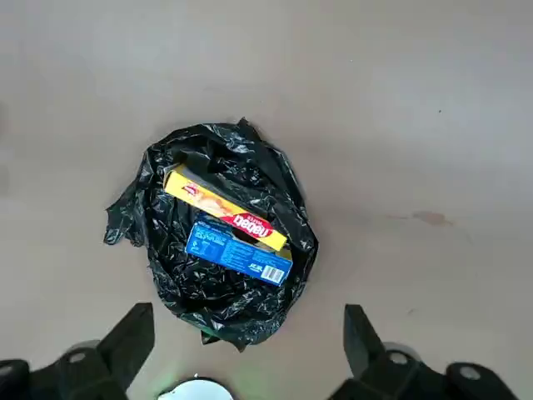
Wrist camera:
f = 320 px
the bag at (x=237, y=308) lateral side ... left
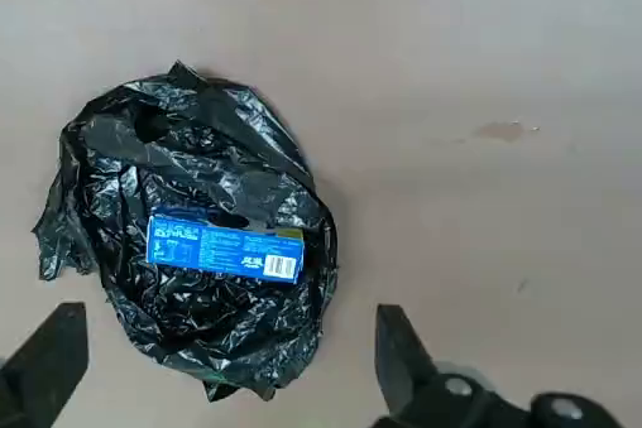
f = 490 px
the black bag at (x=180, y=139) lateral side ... left
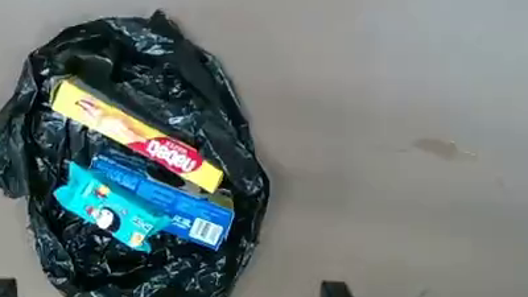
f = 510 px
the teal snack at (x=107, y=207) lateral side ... left
